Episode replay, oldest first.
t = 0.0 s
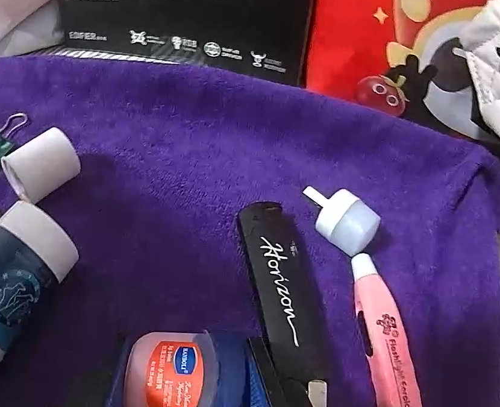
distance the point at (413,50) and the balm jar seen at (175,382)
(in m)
0.206
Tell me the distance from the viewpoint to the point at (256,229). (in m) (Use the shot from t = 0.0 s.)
0.152
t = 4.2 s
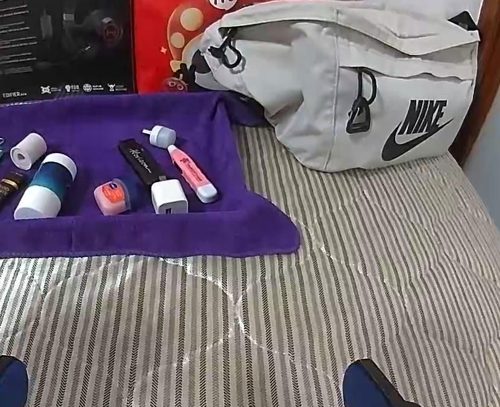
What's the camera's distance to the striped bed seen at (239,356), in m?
0.241
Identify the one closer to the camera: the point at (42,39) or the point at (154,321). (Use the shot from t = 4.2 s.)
point at (154,321)
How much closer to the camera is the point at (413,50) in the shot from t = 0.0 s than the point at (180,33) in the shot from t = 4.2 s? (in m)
0.220
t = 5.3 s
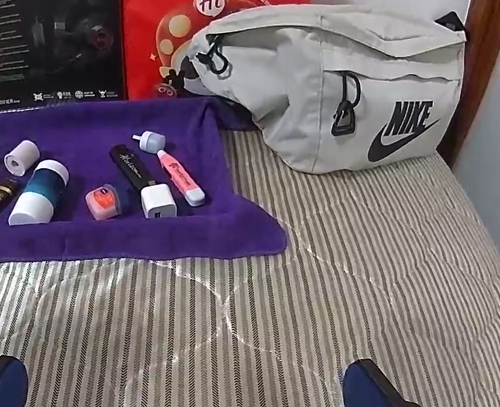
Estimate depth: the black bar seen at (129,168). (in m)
0.360
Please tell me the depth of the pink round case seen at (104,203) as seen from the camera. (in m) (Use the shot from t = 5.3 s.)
0.311
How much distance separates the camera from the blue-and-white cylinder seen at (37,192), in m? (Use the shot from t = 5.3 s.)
0.288
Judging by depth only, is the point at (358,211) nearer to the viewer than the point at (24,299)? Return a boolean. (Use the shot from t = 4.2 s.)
False
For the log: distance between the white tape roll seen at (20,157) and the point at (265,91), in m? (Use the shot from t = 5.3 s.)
0.267
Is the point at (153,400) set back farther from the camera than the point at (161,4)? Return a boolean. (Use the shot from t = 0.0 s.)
False
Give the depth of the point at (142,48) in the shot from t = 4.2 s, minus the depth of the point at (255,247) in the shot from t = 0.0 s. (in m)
0.278
